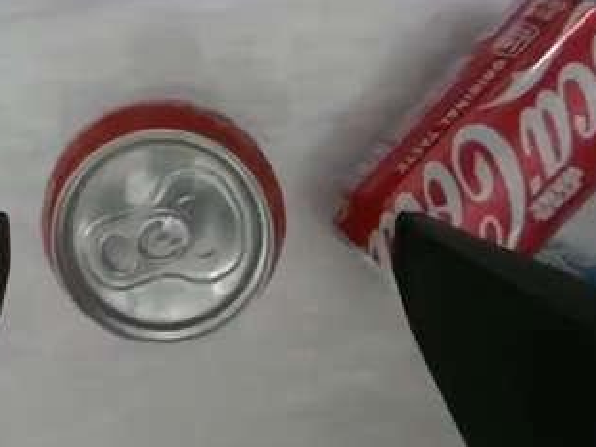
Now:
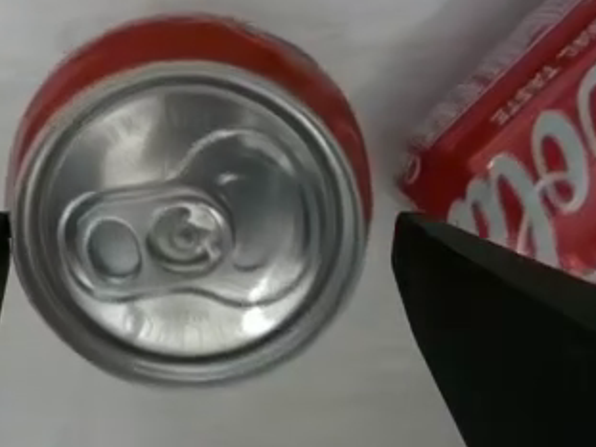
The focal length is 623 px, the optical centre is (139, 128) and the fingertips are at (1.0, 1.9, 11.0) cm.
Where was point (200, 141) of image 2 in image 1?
[167, 176]
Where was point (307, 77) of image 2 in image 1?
[235, 137]
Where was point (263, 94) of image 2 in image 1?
[208, 148]
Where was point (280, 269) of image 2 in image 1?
[226, 255]
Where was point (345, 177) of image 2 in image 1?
[259, 197]
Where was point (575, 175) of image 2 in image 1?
[453, 207]
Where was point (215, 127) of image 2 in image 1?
[178, 168]
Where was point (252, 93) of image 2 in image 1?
[201, 147]
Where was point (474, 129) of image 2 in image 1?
[384, 177]
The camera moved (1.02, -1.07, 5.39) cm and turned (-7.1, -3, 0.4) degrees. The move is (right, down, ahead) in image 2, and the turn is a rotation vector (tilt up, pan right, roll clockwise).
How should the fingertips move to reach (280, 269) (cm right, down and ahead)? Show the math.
Same point in image 1: (226, 255)
Lens distortion: small
With the camera's turn undone = (226, 255) rotated by (7.1, 3, -0.4) degrees = (258, 176)
Parallax in y = 176 - 269 = -93 px
Pixels from centre = 176 - 128 = 48 px
Depth = (focal length * move down - pixels from centre * move ahead) / parallax = (623 * (-1.07) - 48 * 5.39) / (-93) = (-666.61 - 258.72) / (-93) = -925.33 / (-93) = 9.9 cm
Right of the camera = (x - centre x) * depth / focal length = (280 - 139) * 9.9 / 623 = 2.2 cm
Down from the camera = (y - centre y) * depth / focal length = (269 - 128) * 9.9 / 623 = 2.2 cm
From the fingertips = (right, down, depth) - fingertips = (2.2, 2.2, 9.9) - (1.0, 1.9, 11.0) = (1.2, 0.3, -1.1) cm
Would closing now pinch that exact spot? yes
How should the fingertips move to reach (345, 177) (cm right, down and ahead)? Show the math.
Same point in image 1: (259, 197)
Lens distortion: small
With the camera's turn undone = (259, 197) rotated by (7.1, 3, -0.4) degrees = (293, 119)
Parallax in y = 119 - 177 = -58 px
Pixels from centre = 119 - 128 = -9 px
Depth = (focal length * move down - pixels from centre * move ahead) / parallax = (623 * (-1.07) - (-9) * 5.39) / (-58) = (-666.61 - (-48.51)) / (-58) = -618.1 / (-58) = 10.7 cm
Right of the camera = (x - centre x) * depth / focal length = (345 - 139) * 10.7 / 623 = 3.5 cm
Down from the camera = (y - centre y) * depth / focal length = (177 - 128) * 10.7 / 623 = 0.8 cm
From the fingertips = (right, down, depth) - fingertips = (3.5, 0.8, 10.7) - (1.0, 1.9, 11.0) = (2.5, -1.1, -0.3) cm
Would closing now pinch that exact spot? maybe
